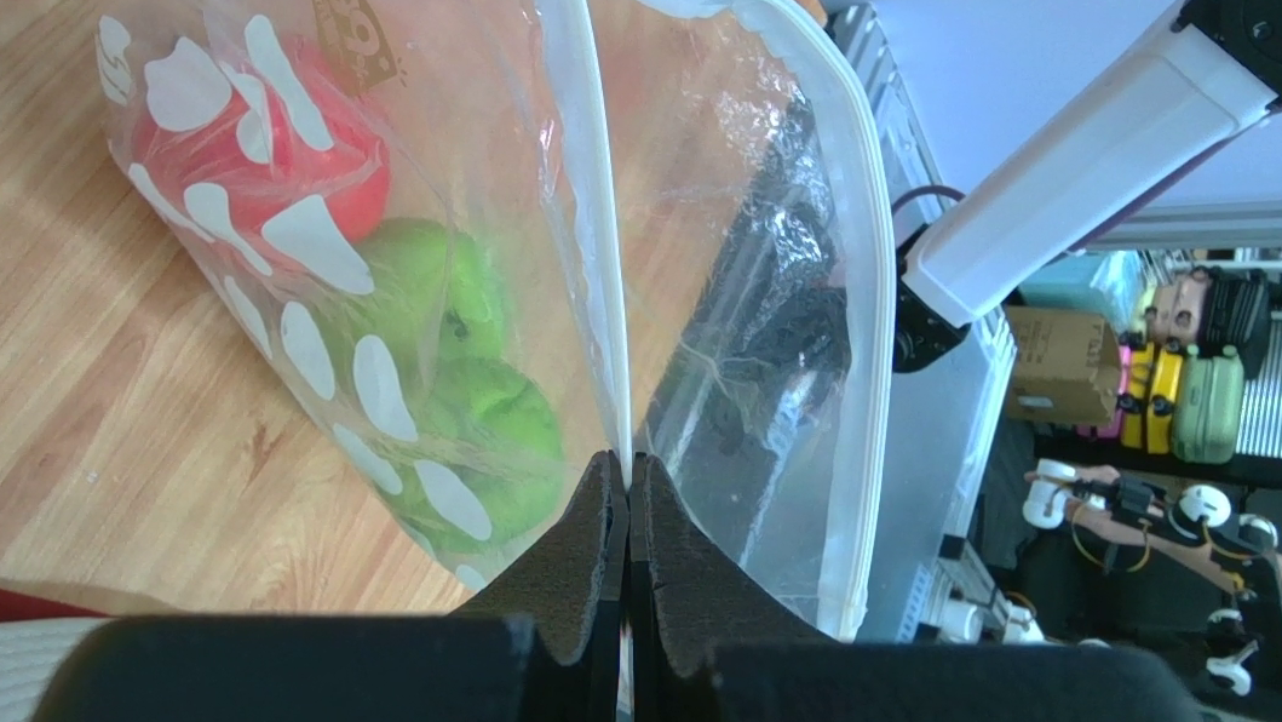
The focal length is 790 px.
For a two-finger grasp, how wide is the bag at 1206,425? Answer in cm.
Approximately 27.7 centimetres
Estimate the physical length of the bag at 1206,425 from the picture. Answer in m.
Approximately 0.503 metres
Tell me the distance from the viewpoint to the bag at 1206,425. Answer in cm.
Approximately 358.8 centimetres
